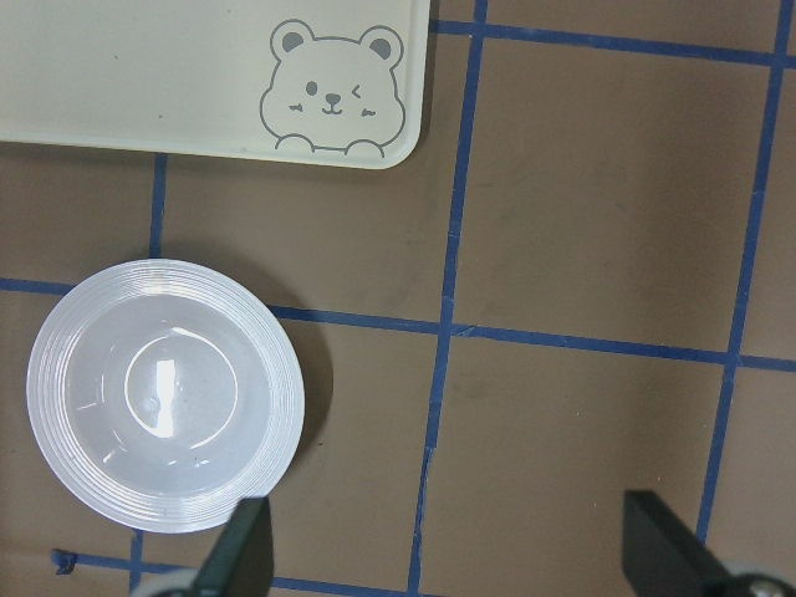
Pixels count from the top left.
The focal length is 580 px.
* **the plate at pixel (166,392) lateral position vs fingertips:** left: 21 centimetres
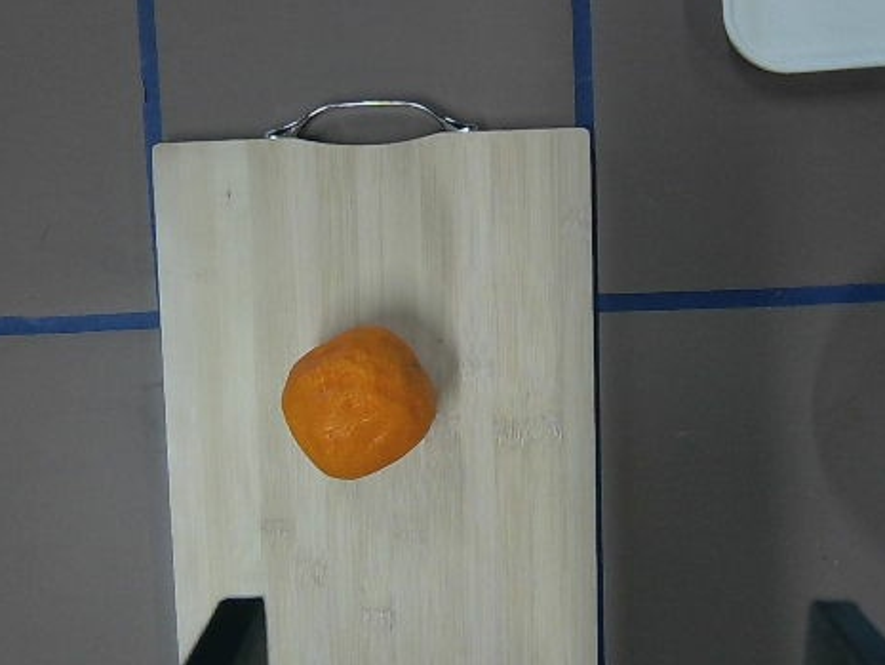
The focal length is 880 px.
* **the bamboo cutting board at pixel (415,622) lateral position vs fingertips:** left: 4 centimetres
